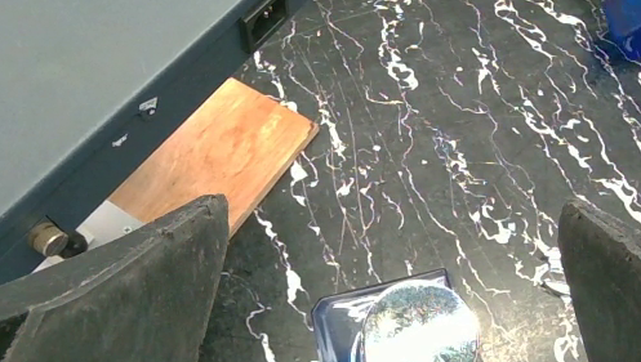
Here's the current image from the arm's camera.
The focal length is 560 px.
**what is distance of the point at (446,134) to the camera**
55.0 centimetres

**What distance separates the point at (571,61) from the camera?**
58.4 centimetres

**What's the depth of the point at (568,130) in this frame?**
54.1 centimetres

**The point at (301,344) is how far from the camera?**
46.6 centimetres

